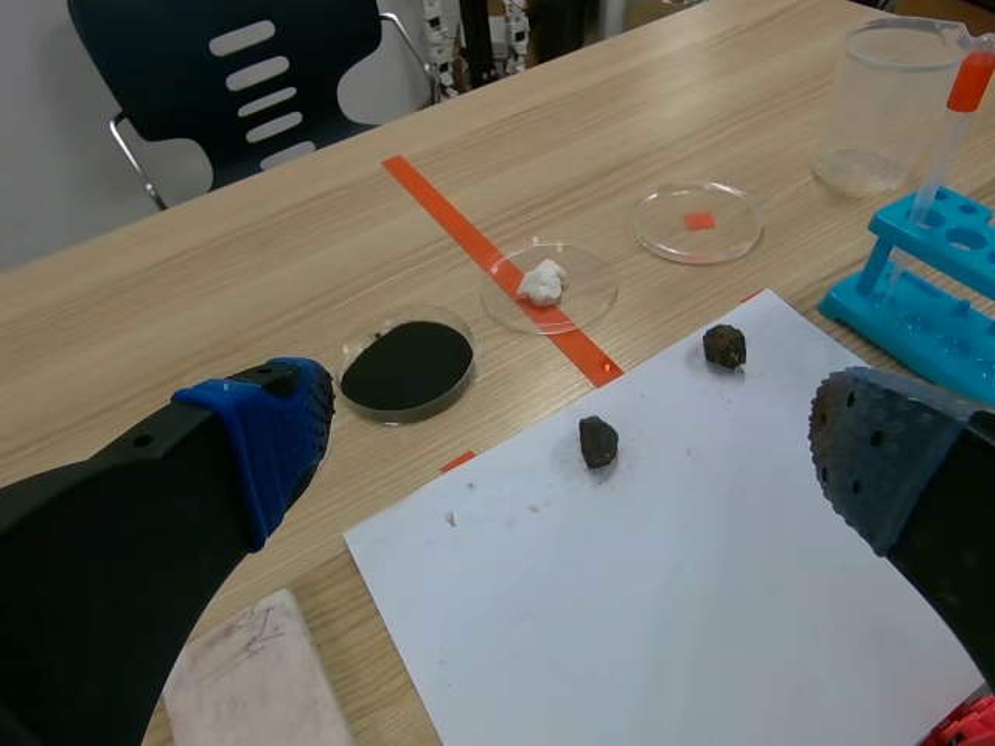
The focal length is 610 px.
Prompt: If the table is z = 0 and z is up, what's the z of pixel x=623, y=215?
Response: Roughly 0.000 metres

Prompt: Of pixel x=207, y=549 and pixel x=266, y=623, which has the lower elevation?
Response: Pixel x=266, y=623

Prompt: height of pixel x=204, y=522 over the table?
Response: Roughly 0.210 metres

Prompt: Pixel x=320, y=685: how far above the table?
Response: Roughly 0.016 metres

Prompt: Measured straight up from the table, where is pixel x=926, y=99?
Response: Roughly 0.071 metres

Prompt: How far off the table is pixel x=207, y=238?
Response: Roughly 0.000 metres

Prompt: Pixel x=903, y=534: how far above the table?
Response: Roughly 0.196 metres

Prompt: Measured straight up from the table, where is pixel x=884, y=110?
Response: Roughly 0.062 metres

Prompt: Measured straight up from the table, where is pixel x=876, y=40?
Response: Roughly 0.081 metres

